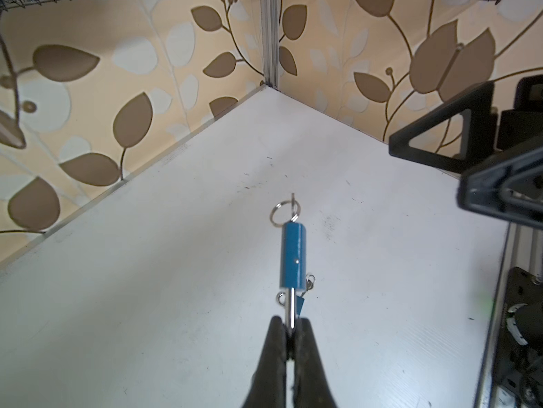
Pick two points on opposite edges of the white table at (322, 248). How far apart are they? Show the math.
Physical span ~ 87.7 cm
Edges: (32, 248), (502, 248)
Span in pixels = 502 - 32 = 470 px
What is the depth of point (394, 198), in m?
0.502
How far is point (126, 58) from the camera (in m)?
0.431
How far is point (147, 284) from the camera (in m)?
0.388
